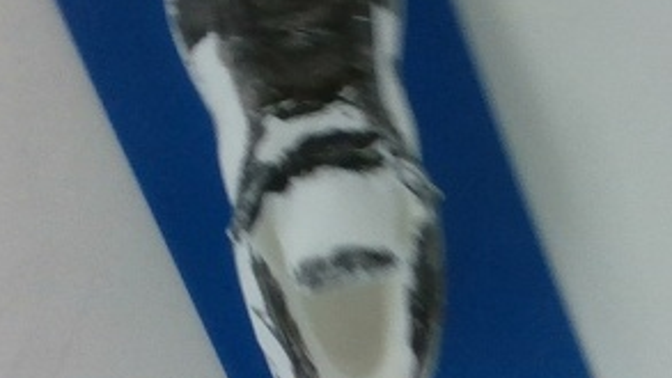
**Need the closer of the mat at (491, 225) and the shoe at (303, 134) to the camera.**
The nearer one is the shoe.

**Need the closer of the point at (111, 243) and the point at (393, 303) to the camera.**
The nearer one is the point at (393, 303).

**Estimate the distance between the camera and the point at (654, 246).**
Somewhere near 0.293 metres.

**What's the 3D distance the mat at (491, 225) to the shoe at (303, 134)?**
Looks like 0.093 metres.

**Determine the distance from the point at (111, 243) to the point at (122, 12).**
About 0.060 metres.

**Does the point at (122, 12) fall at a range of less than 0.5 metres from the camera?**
Yep

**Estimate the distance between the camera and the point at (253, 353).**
0.285 metres or so.

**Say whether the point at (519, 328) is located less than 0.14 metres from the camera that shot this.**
Nope

